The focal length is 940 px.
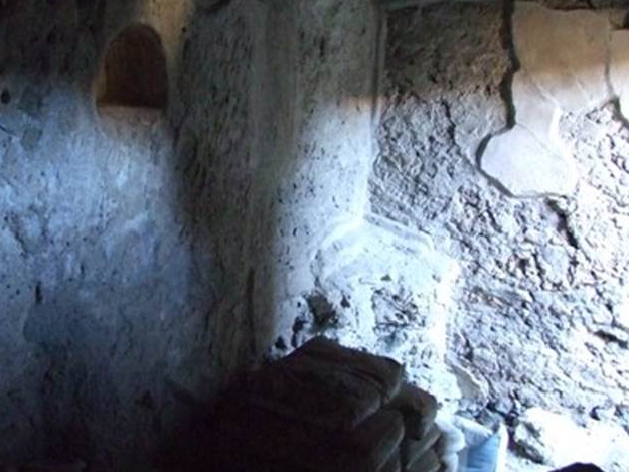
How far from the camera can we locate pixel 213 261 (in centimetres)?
215

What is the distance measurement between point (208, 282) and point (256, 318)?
0.37 meters

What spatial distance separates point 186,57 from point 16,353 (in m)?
0.71

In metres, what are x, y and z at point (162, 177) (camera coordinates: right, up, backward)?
(-0.30, 0.12, -1.84)

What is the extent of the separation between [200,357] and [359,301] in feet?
3.46

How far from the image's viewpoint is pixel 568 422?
319 cm

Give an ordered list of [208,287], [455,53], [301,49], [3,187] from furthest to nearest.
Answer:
[455,53]
[301,49]
[208,287]
[3,187]

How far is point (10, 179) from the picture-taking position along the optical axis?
139 cm

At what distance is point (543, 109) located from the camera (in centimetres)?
295

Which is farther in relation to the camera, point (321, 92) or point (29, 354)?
point (321, 92)

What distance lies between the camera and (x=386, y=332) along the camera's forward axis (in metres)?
3.20

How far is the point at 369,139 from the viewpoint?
10.5 ft

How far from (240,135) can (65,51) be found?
77 centimetres

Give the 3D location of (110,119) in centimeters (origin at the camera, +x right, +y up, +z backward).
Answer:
(-36, 21, -163)

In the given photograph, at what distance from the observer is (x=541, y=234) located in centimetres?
309

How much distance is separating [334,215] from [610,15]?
1.03m

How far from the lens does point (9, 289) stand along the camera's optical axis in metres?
1.43

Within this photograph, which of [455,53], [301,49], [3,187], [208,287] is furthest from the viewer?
[455,53]

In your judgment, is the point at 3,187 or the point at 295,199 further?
the point at 295,199

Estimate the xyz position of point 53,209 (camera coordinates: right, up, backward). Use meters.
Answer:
(-0.42, 0.04, -1.50)

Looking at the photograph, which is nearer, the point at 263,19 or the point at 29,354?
the point at 29,354

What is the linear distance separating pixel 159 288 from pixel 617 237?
1664 millimetres

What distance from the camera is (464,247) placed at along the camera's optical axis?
3.18 m
